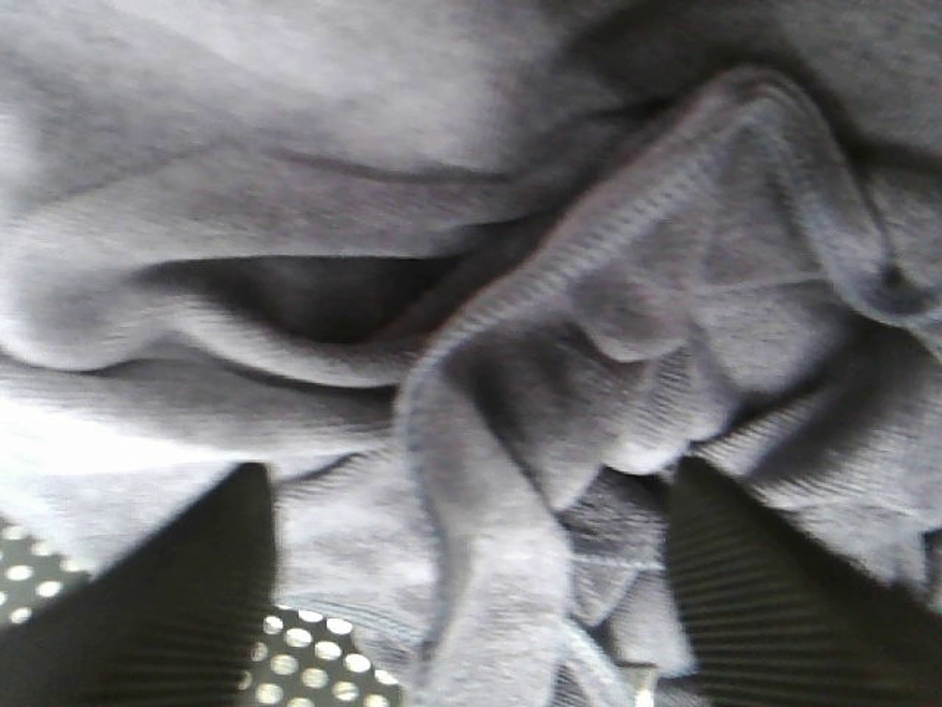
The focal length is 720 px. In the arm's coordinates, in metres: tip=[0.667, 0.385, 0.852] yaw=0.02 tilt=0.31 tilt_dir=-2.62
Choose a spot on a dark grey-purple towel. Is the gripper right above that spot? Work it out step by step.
Dark grey-purple towel: at (486, 295)
Where the gripper would land: (467, 512)
Offset right in the image ~ -0.001 m
Offset up in the image ~ 0.035 m
Image right, in the arm's axes = (cos(yaw), sin(yaw)) = (cos(0.02), sin(0.02)) = (1.000, 0.020)
Image up, in the arm's axes = (-sin(yaw), cos(yaw)) = (-0.020, 1.000)
Move = offset right * image right + offset up * image up = -0.001 * (1.000, 0.020) + 0.035 * (-0.020, 1.000) = (-0.002, 0.035) m
Target = tip + move = (0.667, 0.385) + (-0.002, 0.035) = (0.665, 0.420) m
Distance to move = sqrt((-0.002)**2 + 0.035**2) = 0.035 m
Lined up (within 0.02 m)? 0.035 >= 0.02, so no
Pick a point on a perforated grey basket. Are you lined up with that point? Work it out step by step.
Perforated grey basket: at (302, 654)
Where the gripper would land: (467, 512)
Offset right in the image ~ -0.060 m
Offset up in the image ~ -0.112 m
Image right, in the arm's axes = (cos(yaw), sin(yaw)) = (cos(0.02), sin(0.02)) = (1.000, 0.020)
Image up, in the arm's axes = (-sin(yaw), cos(yaw)) = (-0.020, 1.000)
Move = offset right * image right + offset up * image up = -0.060 * (1.000, 0.020) + (-0.112) * (-0.020, 1.000) = (-0.058, -0.113) m
Target = tip + move = (0.667, 0.385) + (-0.058, -0.113) = (0.609, 0.272) m
Distance to move = sqrt((-0.058)**2 + (-0.113)**2) = 0.127 m
Lined up (within 0.02 m)? 0.127 >= 0.02, so no
